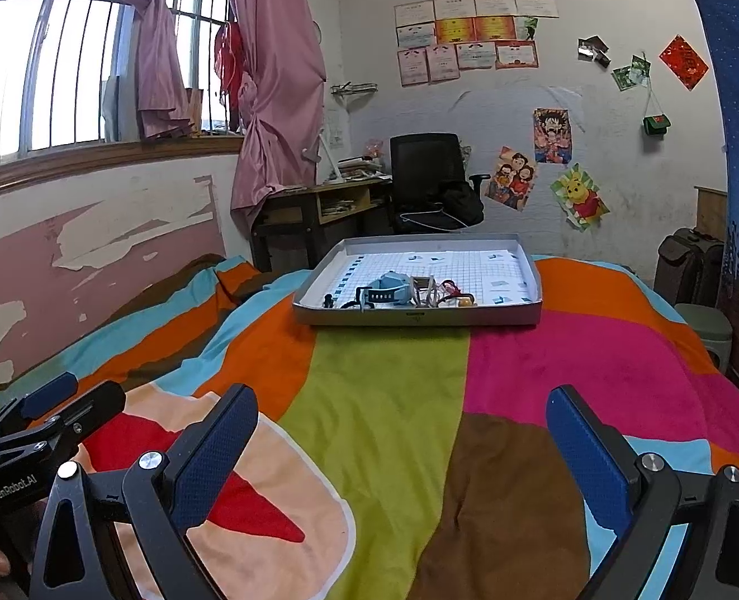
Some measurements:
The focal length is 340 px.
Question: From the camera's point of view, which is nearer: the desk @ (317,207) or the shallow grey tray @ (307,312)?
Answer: the shallow grey tray

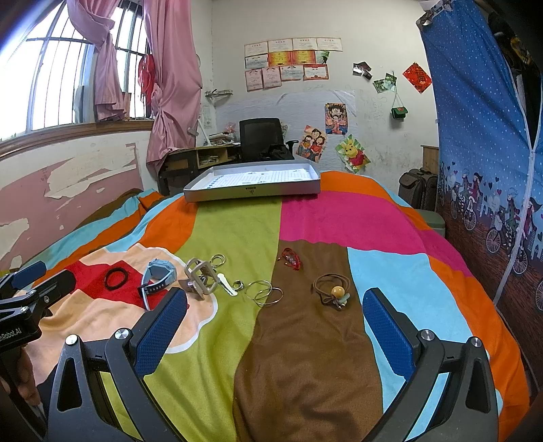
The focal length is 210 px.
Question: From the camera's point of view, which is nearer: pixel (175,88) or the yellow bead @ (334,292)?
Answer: the yellow bead @ (334,292)

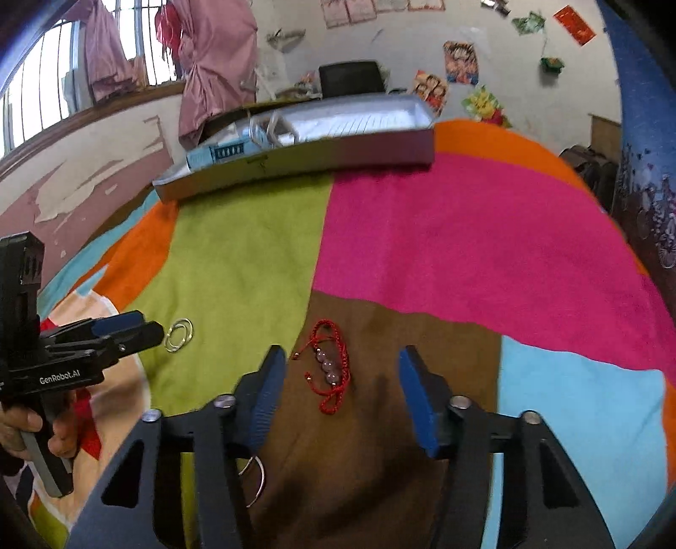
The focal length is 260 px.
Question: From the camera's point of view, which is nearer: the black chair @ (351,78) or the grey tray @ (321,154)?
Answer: the grey tray

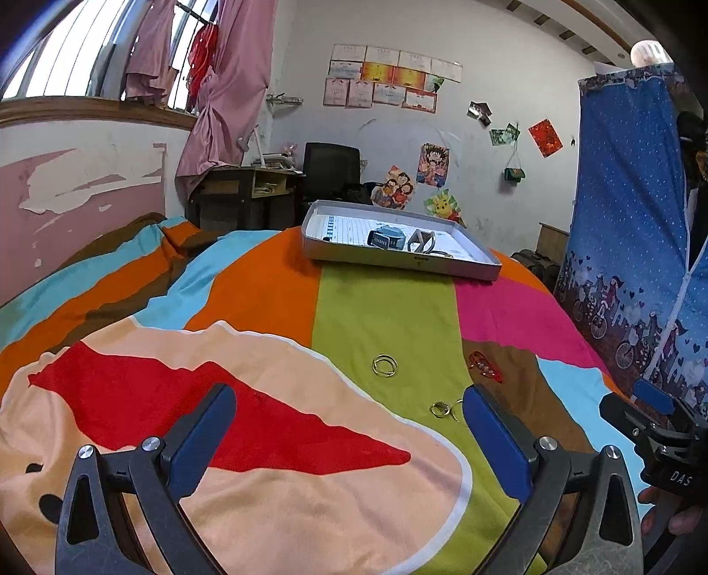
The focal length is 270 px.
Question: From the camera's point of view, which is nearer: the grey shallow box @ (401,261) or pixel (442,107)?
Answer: the grey shallow box @ (401,261)

